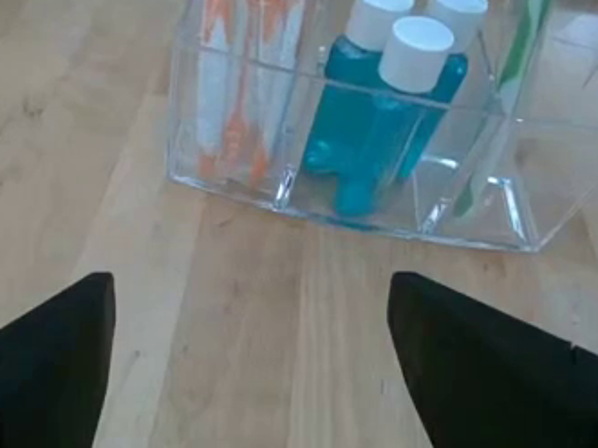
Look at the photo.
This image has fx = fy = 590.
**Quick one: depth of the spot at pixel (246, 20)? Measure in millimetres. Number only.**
245

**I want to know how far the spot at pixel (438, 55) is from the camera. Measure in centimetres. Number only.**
21.8

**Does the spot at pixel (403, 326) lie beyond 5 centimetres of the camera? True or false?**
true

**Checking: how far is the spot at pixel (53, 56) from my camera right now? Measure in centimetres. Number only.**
31.2

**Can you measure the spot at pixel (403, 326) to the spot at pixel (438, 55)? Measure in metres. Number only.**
0.140

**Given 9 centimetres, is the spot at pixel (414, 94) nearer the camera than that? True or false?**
false

